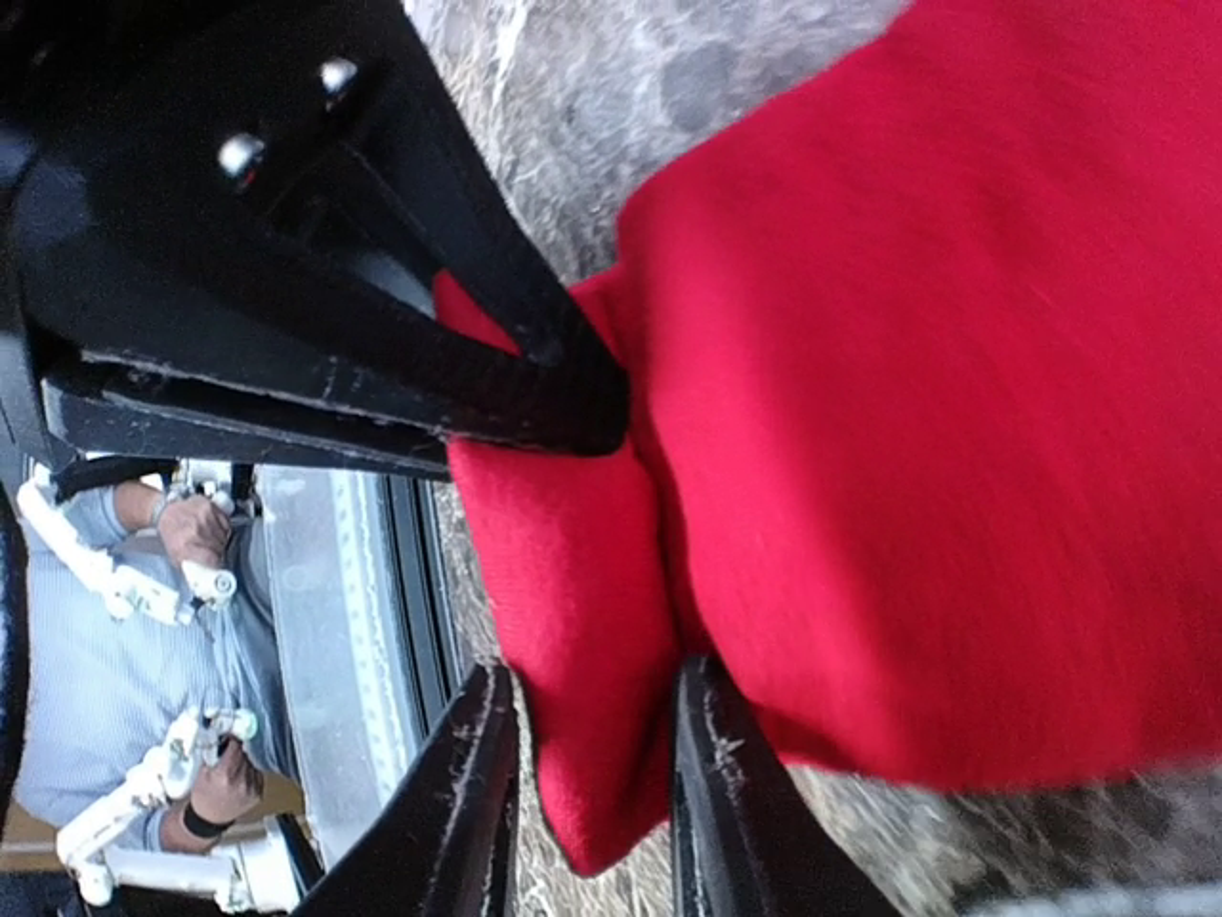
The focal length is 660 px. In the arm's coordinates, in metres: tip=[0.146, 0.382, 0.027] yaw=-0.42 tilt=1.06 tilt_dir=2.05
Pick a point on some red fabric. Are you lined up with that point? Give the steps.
Red fabric: at (909, 316)
Spot straight below the gripper: (600, 693)
Gap right in the picture ~ 0.034 m
Gap up in the picture ~ 0.045 m
Picture right, in the arm's axes = (cos(yaw), sin(yaw)) = (cos(-0.42), sin(-0.42)) = (0.913, -0.408)
Picture up, in the arm's axes = (-sin(yaw), cos(yaw)) = (0.408, 0.913)
Move = gap right * picture right + gap up * picture up = 0.034 * (0.913, -0.408) + 0.045 * (0.408, 0.913) = (0.049, 0.027) m
Target = tip + move = (0.146, 0.382) + (0.049, 0.027) = (0.195, 0.409) m
Distance to move = sqrt(0.049**2 + 0.027**2) = 0.056 m
Lined up (within 0.02 m)? 0.056 >= 0.02, so no
